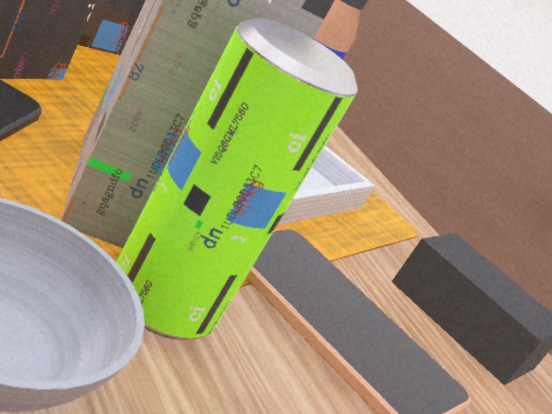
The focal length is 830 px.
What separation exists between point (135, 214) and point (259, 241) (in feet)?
0.252

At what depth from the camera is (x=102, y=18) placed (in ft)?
1.916

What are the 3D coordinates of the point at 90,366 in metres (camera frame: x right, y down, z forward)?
(-0.067, 0.057, 0.296)

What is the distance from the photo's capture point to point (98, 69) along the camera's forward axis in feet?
1.864

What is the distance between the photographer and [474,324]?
0.488 metres

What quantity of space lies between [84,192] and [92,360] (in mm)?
106

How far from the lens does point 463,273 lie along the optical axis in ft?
1.613

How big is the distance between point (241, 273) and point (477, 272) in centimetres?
20.5

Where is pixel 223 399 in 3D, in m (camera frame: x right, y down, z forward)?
(-0.022, 0.080, 0.345)

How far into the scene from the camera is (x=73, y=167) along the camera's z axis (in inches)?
17.31

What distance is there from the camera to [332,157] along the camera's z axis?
596 mm

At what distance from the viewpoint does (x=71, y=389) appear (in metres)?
0.255

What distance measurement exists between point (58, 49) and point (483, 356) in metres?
0.313

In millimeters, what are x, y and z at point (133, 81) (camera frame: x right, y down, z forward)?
(-61, -54, 357)

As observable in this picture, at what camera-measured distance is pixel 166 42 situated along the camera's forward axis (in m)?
0.350

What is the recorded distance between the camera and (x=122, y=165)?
1.233ft
